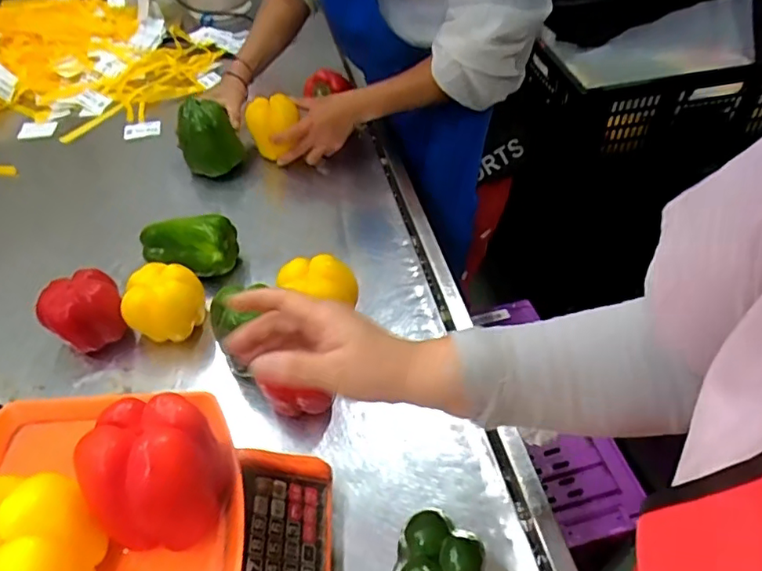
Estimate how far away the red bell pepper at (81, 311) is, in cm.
65.1
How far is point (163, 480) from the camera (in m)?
0.35
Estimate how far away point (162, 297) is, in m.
0.63
